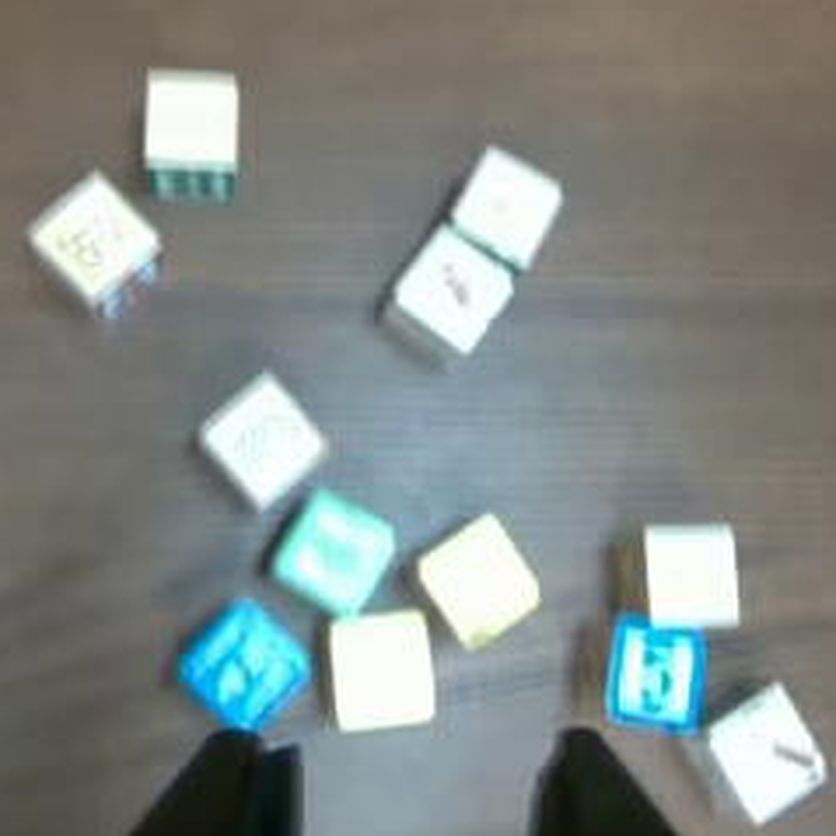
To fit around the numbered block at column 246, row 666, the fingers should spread 0.032 metres.
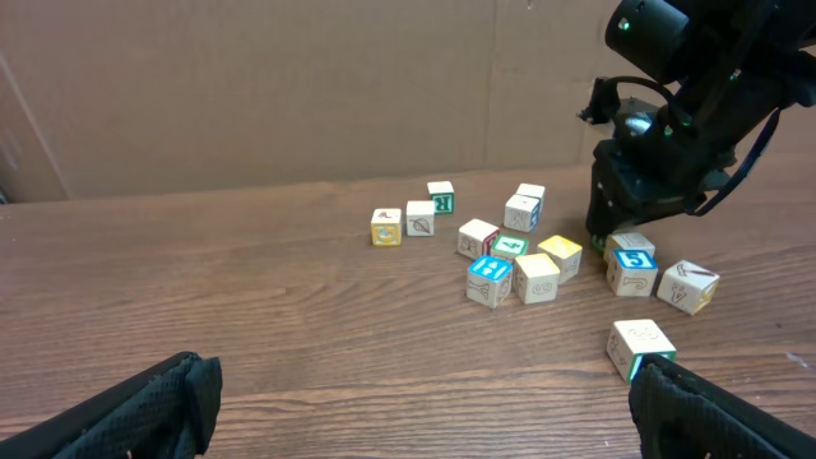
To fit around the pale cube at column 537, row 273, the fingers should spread 0.037 metres.
